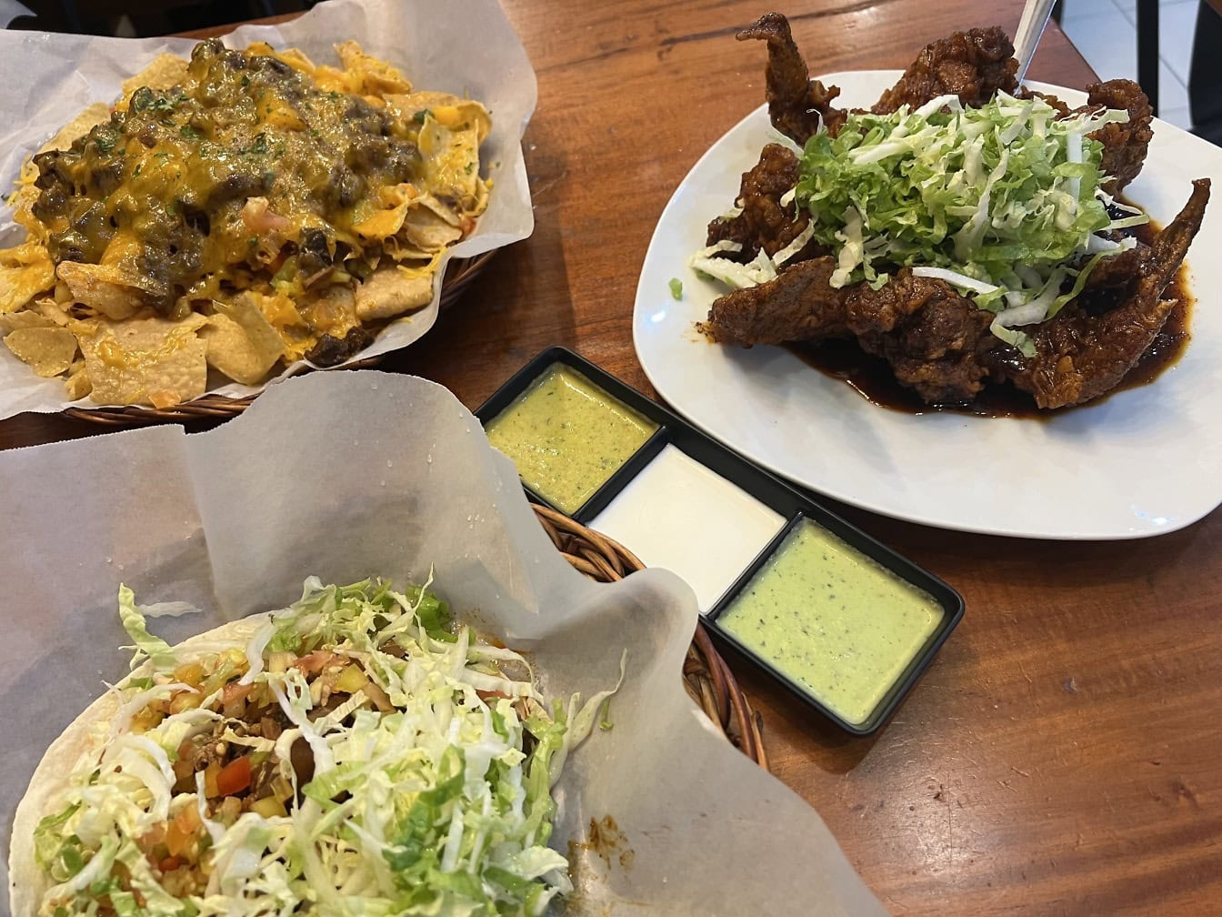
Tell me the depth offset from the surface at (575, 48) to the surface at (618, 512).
-15.6 cm
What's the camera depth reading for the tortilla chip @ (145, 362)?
41.8 cm
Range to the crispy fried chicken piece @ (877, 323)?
40.4 cm
